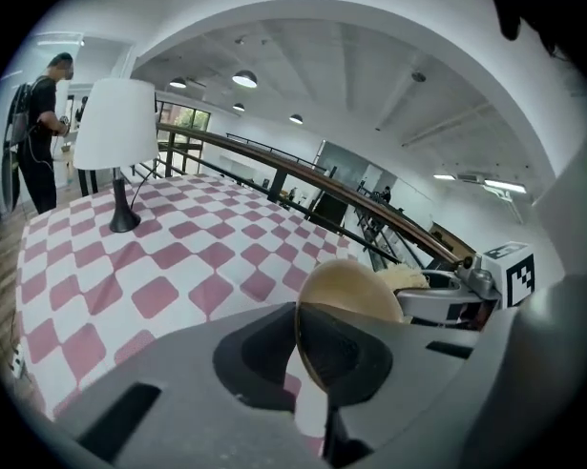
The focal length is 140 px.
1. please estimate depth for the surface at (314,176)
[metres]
approximately 0.752 m
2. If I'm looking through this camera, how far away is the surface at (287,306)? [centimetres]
approximately 9.9 cm
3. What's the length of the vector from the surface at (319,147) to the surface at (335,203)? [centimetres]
approximately 256.6 cm
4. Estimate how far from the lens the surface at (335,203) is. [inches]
approximately 241.1 in
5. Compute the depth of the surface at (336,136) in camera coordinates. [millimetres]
approximately 5128 mm
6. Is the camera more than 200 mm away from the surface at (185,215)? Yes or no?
yes
